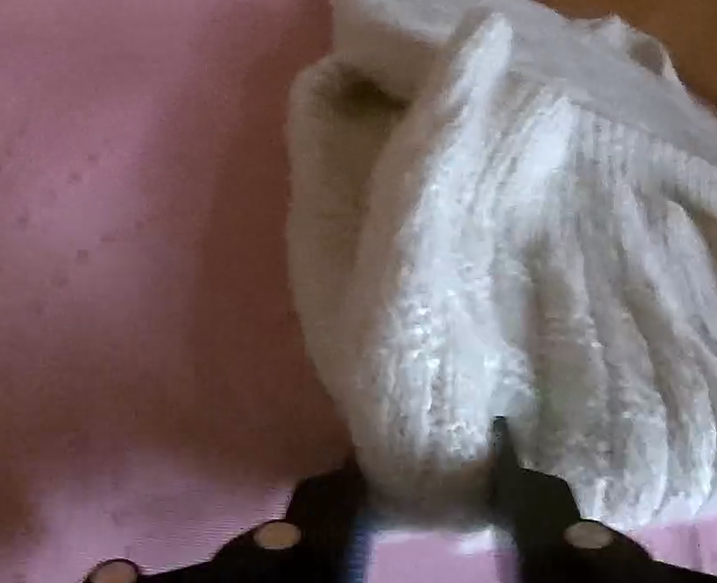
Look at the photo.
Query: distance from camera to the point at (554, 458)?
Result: 0.122 m
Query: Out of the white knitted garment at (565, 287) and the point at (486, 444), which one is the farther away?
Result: the white knitted garment at (565, 287)
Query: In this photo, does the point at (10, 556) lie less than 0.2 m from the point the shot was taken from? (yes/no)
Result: yes
